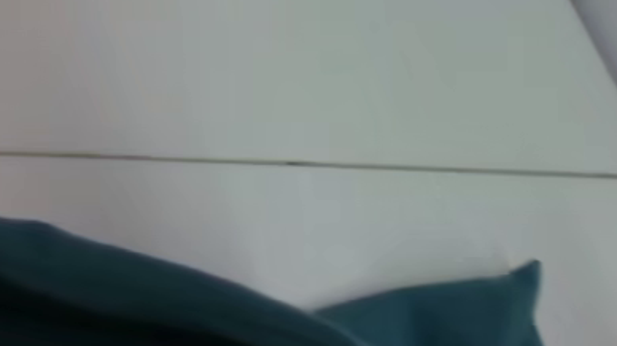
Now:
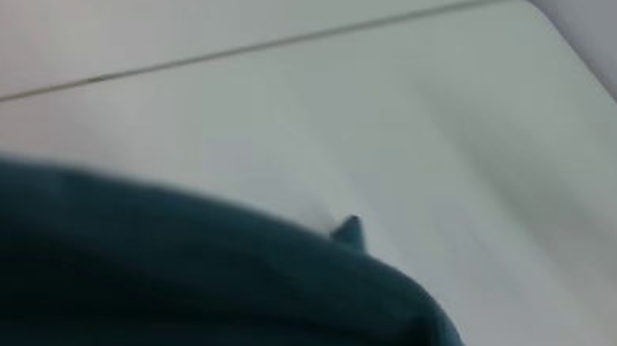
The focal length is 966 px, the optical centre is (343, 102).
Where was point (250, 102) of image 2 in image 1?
[420, 216]
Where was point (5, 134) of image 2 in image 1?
[220, 189]
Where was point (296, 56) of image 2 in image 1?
[463, 184]
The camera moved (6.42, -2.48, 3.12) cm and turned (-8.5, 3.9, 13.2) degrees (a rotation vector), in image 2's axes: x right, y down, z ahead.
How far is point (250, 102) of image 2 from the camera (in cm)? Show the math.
Match in image 1: (420, 216)
Lens distortion: small
With the camera's turn undone = (420, 216) rotated by (8.5, -3.9, -13.2) degrees = (362, 60)
Parallax in x = 362 − 250 = 112 px
Pixels from centre = 362 − 343 = 19 px
Depth = (focal length × move right − pixels from centre × move ahead) ÷ parallax = (966 × 6.42 − 19 × 3.12) ÷ 112 = (6201.72 − 59.28) ÷ 112 = 6142.44 ÷ 112 = 54.8 cm
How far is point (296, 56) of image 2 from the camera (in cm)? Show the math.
Match in image 1: (463, 184)
Lens distortion: small
With the camera's turn undone = (463, 184) rotated by (8.5, -3.9, -13.2) degrees = (396, 20)
Parallax in x = 396 − 296 = 100 px
Pixels from centre = 396 − 343 = 53 px
Depth = (focal length × move right − pixels from centre × move ahead) ÷ parallax = (966 × 6.42 − 53 × 3.12) ÷ 100 = (6201.72 − 165.36) ÷ 100 = 6036.36 ÷ 100 = 60.4 cm
